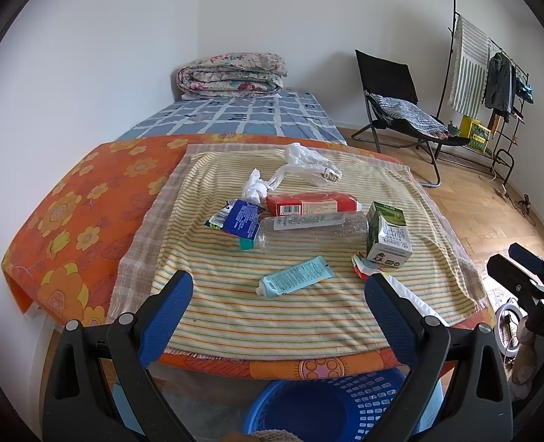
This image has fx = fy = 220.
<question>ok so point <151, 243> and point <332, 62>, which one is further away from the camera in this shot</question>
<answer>point <332, 62></answer>
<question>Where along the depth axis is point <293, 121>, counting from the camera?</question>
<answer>approx. 87.3 centimeters</answer>
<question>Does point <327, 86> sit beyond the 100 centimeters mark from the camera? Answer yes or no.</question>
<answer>yes</answer>
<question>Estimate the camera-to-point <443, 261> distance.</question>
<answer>approx. 30.5 centimeters</answer>
